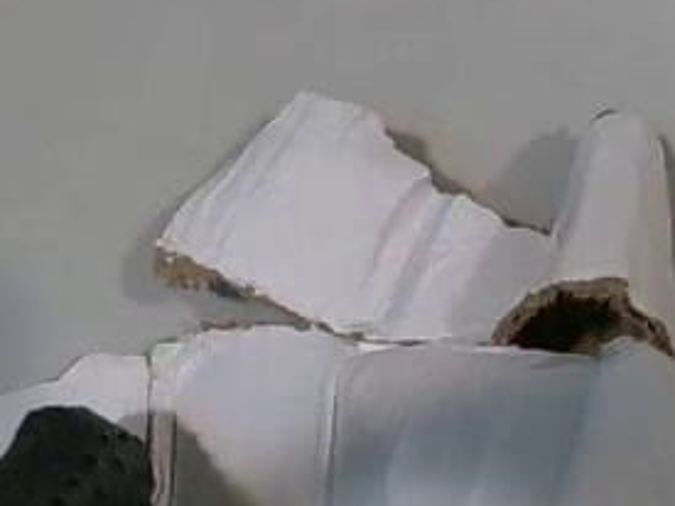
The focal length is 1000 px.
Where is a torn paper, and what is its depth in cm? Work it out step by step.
Pixel: (322, 222)
Endpoints: (180, 206), (669, 237)
Span in pixels = √((669 − 180)² + (237 − 206)²) = 490 px
Real span ≈ 5.2 cm
Depth = focal length × real span ÷ span in pixels = 1000 × 5.2 ÷ 490 = 10.6 cm
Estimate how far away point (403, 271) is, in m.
0.101
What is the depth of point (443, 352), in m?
0.092
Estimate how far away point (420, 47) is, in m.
0.116
